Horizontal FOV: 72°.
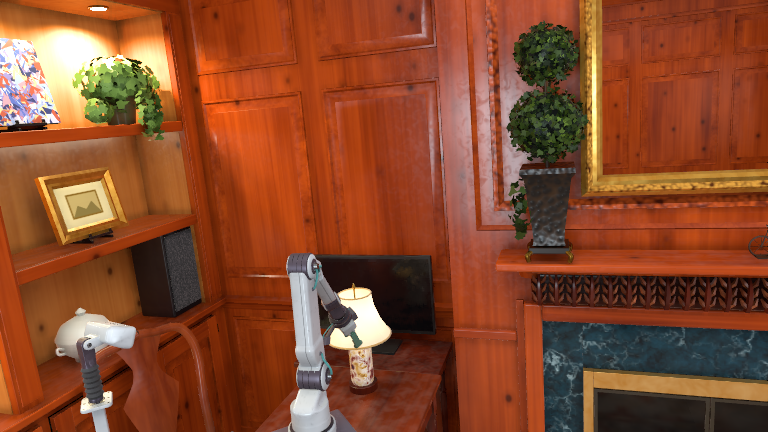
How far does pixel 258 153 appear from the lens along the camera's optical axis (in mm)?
2535

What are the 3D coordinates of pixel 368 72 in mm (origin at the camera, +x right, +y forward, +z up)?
(-67, 2294, 621)

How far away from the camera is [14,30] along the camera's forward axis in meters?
2.05

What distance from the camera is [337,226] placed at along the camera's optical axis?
2488 millimetres

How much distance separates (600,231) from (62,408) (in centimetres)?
214.2

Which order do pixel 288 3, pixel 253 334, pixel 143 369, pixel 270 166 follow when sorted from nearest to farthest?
pixel 143 369, pixel 288 3, pixel 270 166, pixel 253 334

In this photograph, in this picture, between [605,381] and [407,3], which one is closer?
[605,381]

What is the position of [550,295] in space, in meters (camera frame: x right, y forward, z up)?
(0.607, 1.930, -0.290)

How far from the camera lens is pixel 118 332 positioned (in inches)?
44.17

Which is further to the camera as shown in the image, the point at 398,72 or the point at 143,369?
the point at 398,72

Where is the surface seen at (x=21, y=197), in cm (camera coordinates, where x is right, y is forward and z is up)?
(-141.3, 206.5, 7.2)

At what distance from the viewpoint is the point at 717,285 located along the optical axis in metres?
1.77

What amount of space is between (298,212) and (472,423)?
1.22m

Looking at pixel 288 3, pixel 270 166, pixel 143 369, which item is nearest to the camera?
pixel 143 369

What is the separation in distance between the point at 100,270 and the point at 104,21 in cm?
115.1

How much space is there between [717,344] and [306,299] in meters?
1.48

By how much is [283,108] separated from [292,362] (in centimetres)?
128.4

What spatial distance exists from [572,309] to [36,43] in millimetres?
2346

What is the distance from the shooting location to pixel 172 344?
2.40 meters

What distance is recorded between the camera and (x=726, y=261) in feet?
5.48

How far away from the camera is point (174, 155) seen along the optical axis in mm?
2573

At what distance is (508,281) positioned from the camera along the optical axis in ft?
6.71

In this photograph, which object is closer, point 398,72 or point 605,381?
point 605,381
